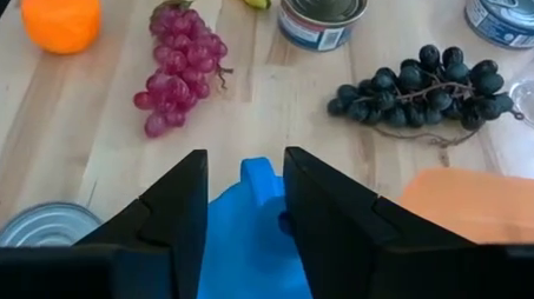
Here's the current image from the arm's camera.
Operator: Which way is the orange at x=60, y=8 from the gripper, left or right?
Robot: left
Operator: What distance separates the orange at x=60, y=8 from the camera?
Robot: around 14 in
Operator: Point the gripper at the blue bottle: going by the camera picture, up or down?
Robot: down
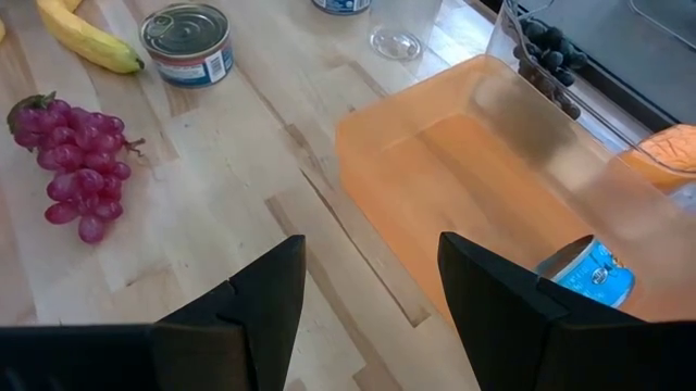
Operator: Which way is the tin can at x=185, y=32 from the gripper, left or right?
Robot: left
Operator: What distance separates the tin can at x=185, y=32 from the camera?
Robot: around 14 in
Operator: Point the gripper at the tin can at x=185, y=32: going by the camera picture, up or down?
Robot: up
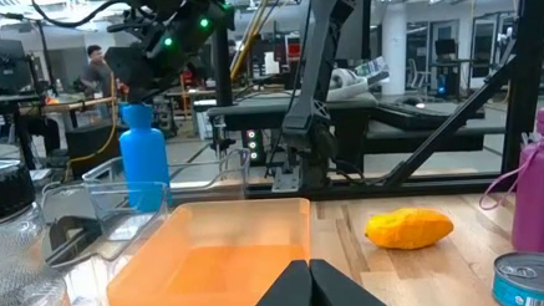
Operator: Which way is the orange tray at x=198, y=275 from the gripper, left or right?
Robot: left
Operator: What distance separates the orange tray from the camera?
Robot: around 20 in
Operator: Point the gripper at the orange tray: going by the camera picture, up or down?
Robot: down
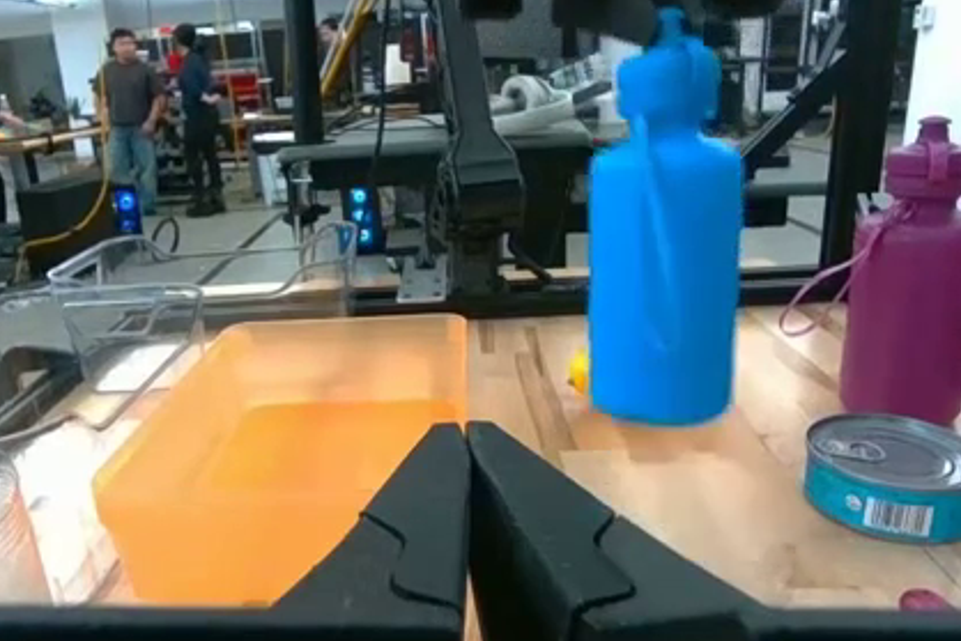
Operator: Which way is the can from the gripper, left or right?
Robot: right
Operator: What distance separates the can from the camera?
Robot: around 15 in
Operator: Point the gripper at the can: going by the camera picture, up or down?
Robot: down
